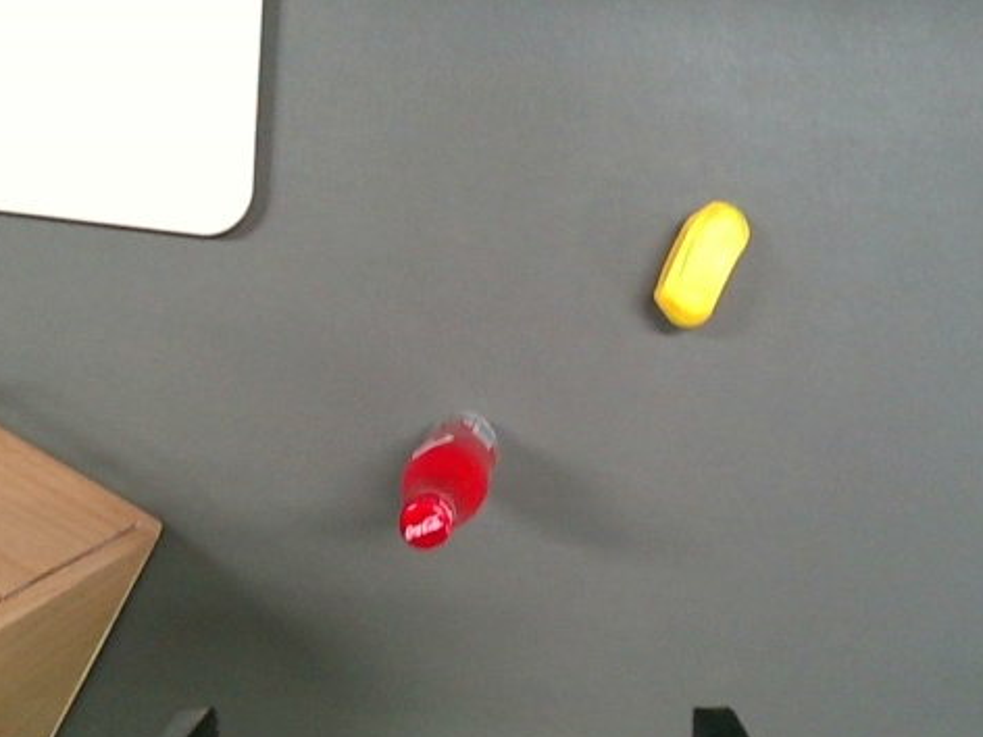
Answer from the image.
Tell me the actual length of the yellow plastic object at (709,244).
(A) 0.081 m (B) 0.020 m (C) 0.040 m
A
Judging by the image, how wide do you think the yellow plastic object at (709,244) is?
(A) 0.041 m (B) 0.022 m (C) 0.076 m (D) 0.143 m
A
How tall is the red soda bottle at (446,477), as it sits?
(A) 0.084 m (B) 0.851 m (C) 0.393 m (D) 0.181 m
D
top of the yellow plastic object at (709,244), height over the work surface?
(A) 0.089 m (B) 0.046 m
B
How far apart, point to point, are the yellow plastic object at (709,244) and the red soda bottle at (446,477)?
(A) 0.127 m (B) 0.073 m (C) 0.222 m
C
